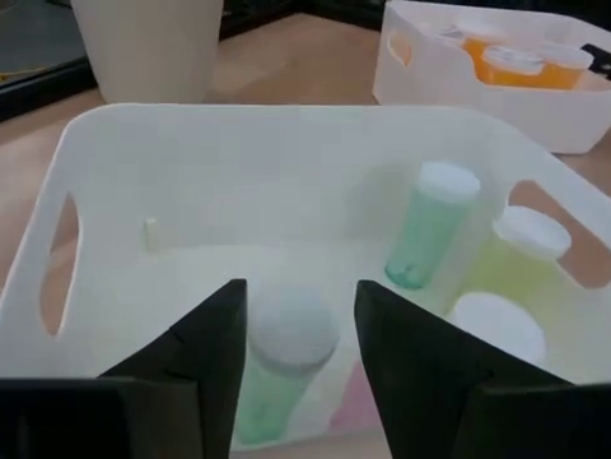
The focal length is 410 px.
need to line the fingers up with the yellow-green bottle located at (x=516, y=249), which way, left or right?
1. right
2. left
1
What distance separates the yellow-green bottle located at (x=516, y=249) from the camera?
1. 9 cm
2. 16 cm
2
